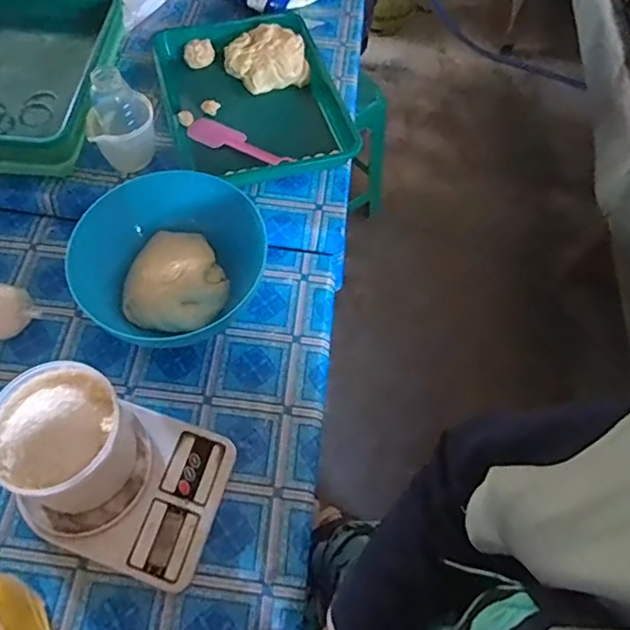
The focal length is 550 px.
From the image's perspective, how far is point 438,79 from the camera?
6.531 feet

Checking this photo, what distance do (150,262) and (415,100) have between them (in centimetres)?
144.8

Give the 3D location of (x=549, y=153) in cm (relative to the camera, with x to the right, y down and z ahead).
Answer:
(76.3, -53.5, 182.6)

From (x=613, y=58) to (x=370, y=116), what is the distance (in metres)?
0.717

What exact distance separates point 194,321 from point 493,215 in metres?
1.343

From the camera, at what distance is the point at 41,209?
77.4cm

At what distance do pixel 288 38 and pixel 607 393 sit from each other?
46.32 inches

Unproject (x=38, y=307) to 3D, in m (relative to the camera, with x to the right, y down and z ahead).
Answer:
(-0.363, -0.010, 0.703)

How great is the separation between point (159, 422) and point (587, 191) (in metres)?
1.541

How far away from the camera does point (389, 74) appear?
6.307 ft

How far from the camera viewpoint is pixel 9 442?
0.509m

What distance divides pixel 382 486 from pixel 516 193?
3.271 ft

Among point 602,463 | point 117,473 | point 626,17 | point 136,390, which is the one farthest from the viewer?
point 626,17

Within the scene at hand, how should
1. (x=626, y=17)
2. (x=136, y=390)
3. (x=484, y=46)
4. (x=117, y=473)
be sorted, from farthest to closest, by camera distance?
(x=484, y=46) → (x=626, y=17) → (x=136, y=390) → (x=117, y=473)

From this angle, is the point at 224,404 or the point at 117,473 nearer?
the point at 117,473

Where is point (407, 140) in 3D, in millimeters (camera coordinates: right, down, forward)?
(296, -573, 1778)

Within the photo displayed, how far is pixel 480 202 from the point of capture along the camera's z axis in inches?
70.57

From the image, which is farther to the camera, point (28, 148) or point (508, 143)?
point (508, 143)

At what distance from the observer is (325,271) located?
2.566ft

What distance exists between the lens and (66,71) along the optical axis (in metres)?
0.814

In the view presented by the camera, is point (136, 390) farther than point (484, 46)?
No

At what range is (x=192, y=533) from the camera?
61.7cm

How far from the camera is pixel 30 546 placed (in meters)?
0.608
